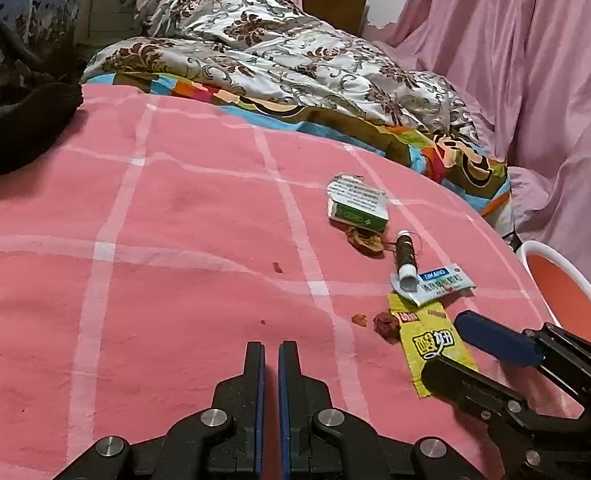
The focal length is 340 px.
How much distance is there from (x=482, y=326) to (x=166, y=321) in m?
0.166

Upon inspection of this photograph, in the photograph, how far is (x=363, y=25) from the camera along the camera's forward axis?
7.262 feet

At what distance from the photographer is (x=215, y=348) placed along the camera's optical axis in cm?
12.5

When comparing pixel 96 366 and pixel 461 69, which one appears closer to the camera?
pixel 96 366

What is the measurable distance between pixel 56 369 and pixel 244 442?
0.079m

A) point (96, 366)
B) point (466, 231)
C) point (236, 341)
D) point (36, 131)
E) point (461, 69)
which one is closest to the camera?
point (96, 366)

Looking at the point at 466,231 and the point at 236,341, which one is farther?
the point at 466,231

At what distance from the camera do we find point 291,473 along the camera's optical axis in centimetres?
6.0

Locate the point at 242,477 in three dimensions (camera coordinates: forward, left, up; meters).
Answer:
(0.060, 0.011, -0.053)

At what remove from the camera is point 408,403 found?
0.132 metres

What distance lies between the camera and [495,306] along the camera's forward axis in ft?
0.687

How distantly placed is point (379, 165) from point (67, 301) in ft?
1.026

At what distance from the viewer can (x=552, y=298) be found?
47.4 cm

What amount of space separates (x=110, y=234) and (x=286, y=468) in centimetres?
13.4

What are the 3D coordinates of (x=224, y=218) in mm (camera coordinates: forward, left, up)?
(189, 40, 12)

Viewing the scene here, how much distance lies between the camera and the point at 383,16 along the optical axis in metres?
2.039

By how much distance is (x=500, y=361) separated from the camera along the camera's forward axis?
166mm

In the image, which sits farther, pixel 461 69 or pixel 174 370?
pixel 461 69

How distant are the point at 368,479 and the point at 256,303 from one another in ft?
0.325

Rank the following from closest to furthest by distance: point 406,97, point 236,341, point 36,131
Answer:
point 236,341, point 36,131, point 406,97

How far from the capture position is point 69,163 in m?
0.178

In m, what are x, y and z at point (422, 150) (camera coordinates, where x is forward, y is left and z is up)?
(0.742, -0.306, 0.216)

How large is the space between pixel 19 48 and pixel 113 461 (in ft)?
0.842
